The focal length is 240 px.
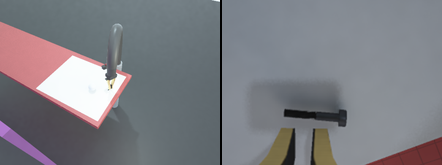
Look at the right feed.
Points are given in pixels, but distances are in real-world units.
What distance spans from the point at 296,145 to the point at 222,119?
58 mm

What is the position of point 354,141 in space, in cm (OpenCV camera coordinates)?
(1.6, 4.2, 17.6)

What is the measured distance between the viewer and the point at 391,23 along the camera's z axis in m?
0.152

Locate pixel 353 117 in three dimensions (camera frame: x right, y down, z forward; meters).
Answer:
(0.014, 0.024, 0.171)

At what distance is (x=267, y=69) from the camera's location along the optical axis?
161mm

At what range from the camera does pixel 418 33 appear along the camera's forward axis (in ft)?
0.503

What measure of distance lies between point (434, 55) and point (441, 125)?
0.049 meters

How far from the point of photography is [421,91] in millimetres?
165

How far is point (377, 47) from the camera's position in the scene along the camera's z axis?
156 millimetres

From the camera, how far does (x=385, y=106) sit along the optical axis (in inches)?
6.62

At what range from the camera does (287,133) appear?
13.9cm

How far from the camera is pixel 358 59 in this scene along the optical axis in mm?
158

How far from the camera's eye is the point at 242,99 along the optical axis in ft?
0.549

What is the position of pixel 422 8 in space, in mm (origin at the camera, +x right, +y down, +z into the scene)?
(55, -45, 149)
